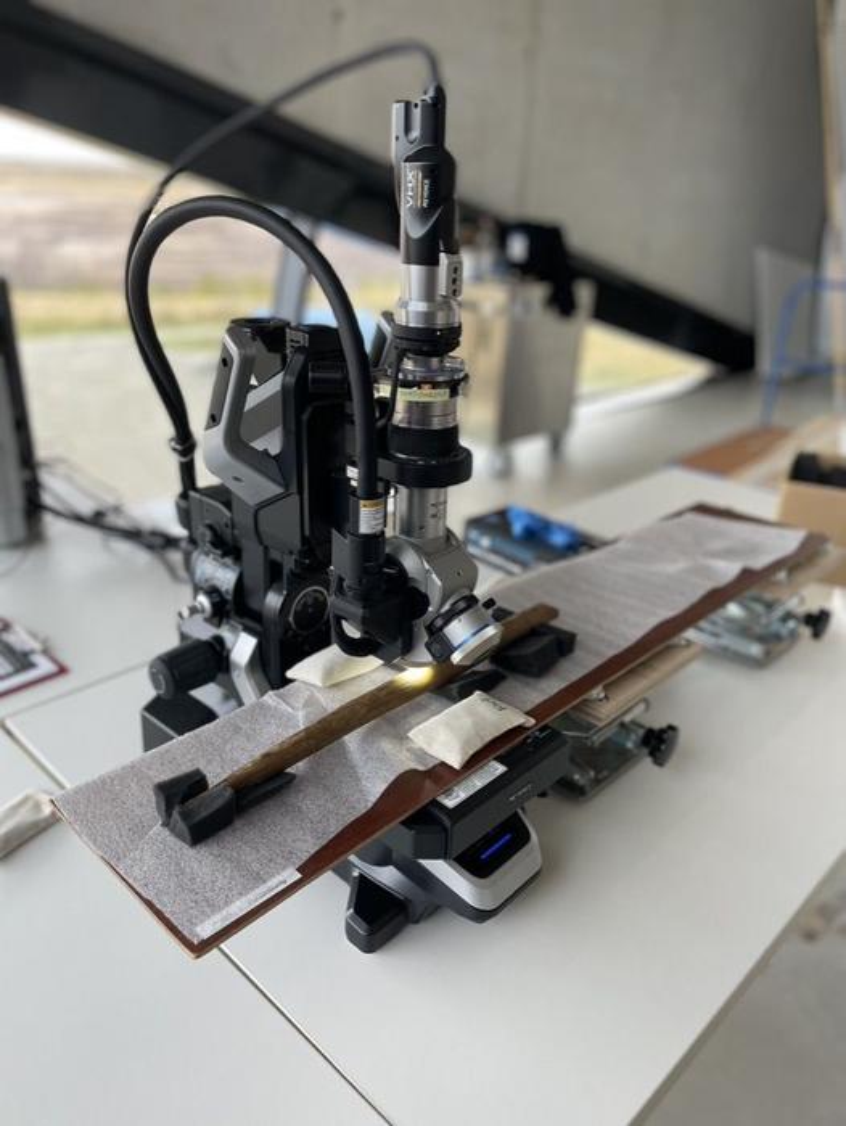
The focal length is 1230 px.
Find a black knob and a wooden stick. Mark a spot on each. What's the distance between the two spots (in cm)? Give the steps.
Black knob: at (185, 668), depth ≈ 103.9 cm
Wooden stick: at (372, 706), depth ≈ 97.1 cm
Difference in the image plane ≈ 16.2 cm
Depth difference = 103.9 − 97.1 = 6.8 cm
Total distance = √(difference in the image plane² + depth difference²) = √(16.2² + 6.8²) = 17.6 cm
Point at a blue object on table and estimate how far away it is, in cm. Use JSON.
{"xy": [542, 530], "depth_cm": 147.8}
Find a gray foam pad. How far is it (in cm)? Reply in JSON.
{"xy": [385, 745], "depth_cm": 94.7}
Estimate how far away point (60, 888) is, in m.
0.959
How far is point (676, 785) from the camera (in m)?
1.102
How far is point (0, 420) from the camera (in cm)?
146.1
